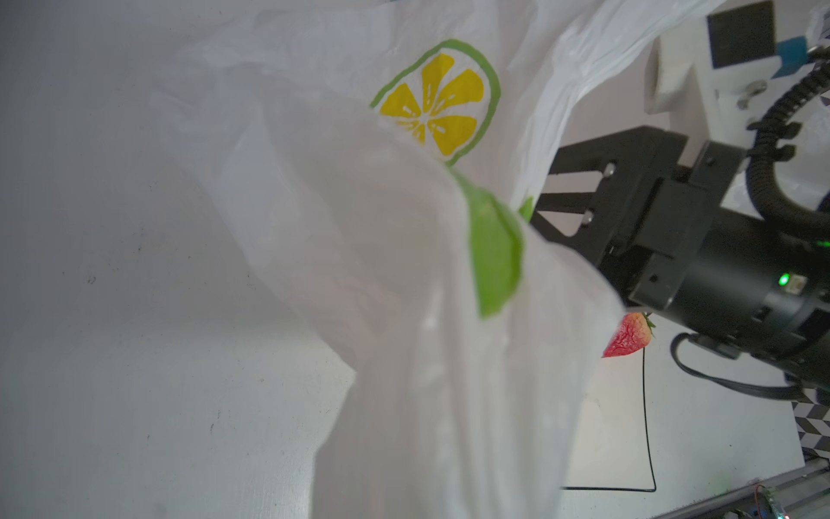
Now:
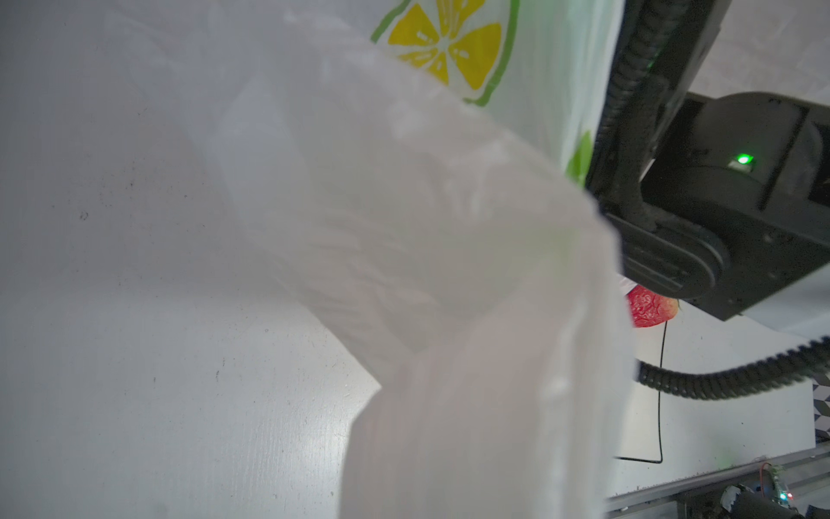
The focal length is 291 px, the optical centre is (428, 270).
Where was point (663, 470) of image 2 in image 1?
[659, 499]
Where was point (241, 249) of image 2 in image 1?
[239, 303]
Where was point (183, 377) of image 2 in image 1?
[178, 432]
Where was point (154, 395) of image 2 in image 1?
[148, 453]
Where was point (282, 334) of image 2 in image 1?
[277, 383]
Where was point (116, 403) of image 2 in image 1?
[109, 464]
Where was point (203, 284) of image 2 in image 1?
[202, 338]
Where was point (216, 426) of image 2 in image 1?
[209, 482]
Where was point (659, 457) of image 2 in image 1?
[653, 485]
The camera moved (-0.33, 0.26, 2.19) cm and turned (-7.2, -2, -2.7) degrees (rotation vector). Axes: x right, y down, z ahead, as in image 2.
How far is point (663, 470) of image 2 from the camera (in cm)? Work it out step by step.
Same point in image 1: (659, 499)
Lens distortion: small, but non-square pixels can throw off triangulation
Depth ~ 37.2 cm
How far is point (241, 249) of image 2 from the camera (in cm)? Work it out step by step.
Same point in image 1: (239, 303)
Lens distortion: small
With the camera's turn undone = (239, 303) rotated by (7.2, 2, 2.7) degrees = (253, 258)
Parallax in x = 253 - 241 = 12 px
Pixels from centre = 253 - 428 = -175 px
Depth = (focal length * move right - pixels from centre * move ahead) / parallax = (291 * (-0.33) - (-175) * 2.19) / 12 = (-96.03 - (-383.25)) / 12 = 287.22 / 12 = 23.9 cm
